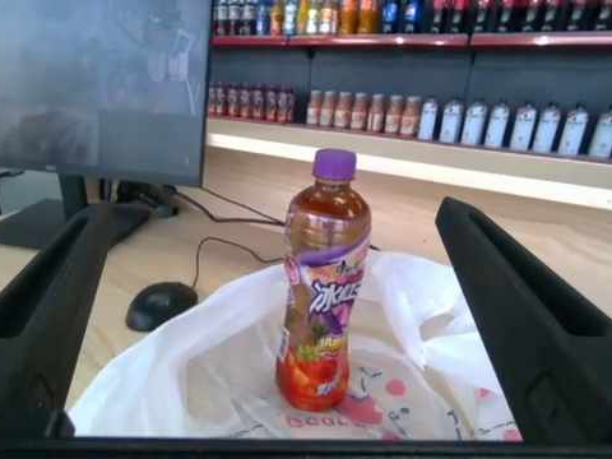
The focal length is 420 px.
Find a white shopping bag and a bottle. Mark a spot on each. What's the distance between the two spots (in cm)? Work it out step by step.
White shopping bag: pixel (186, 386), depth ~ 36.8 cm
Bottle: pixel (328, 228), depth ~ 29.6 cm
Gap in the image plane ~ 17.8 cm
Depth gap = 36.8 - 29.6 = 7.2 cm
Total distance = sqrt(gap in the image plane**2 + depth gap**2) = sqrt(17.8**2 + 7.2**2) = 19.2 cm
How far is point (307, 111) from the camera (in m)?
2.075
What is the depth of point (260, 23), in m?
2.023
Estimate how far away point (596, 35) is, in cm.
143.6
